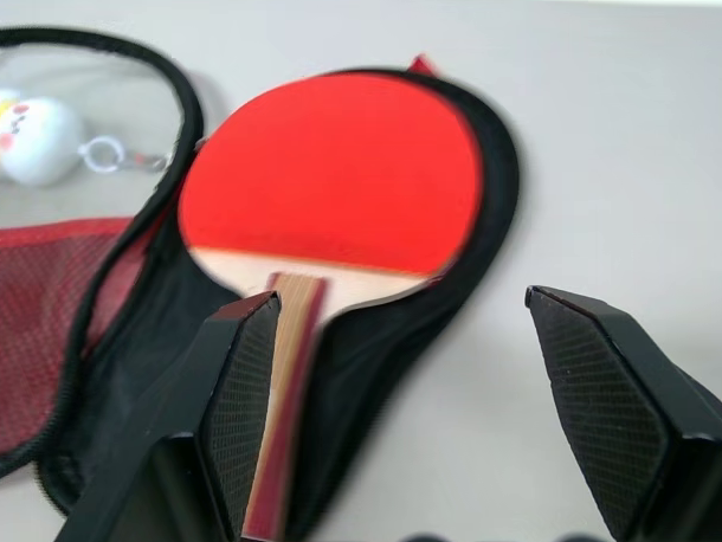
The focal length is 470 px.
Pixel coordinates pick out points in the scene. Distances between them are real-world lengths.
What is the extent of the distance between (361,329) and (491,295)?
6.3 cm

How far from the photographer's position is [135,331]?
204 millimetres

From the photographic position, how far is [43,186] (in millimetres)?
275

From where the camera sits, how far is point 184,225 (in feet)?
0.769

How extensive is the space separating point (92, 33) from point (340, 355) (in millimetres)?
285

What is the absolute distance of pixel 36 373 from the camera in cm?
19.6

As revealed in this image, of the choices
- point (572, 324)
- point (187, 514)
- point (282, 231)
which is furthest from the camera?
point (282, 231)

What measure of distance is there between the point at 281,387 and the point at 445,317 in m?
0.077

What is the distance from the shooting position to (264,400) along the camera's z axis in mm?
91

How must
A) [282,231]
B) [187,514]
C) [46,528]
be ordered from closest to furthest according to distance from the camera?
1. [187,514]
2. [46,528]
3. [282,231]

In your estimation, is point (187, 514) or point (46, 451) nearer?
point (187, 514)

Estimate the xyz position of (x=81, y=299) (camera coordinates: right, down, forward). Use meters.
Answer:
(-0.126, 0.013, 0.207)

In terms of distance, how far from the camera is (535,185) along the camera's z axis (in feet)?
0.828

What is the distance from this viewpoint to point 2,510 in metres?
0.174

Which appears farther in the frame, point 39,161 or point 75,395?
point 39,161

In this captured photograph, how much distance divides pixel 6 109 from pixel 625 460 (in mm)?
332

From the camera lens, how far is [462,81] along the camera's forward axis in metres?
0.311

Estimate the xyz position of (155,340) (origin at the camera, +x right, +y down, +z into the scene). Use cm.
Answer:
(-9.0, 3.0, 20.4)

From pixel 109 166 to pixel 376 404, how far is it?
0.222 metres

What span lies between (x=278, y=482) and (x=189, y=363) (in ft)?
0.353

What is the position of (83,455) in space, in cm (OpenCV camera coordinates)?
(-10.6, 7.0, 17.6)

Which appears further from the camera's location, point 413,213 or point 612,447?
point 413,213

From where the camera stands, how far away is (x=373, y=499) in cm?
17.1
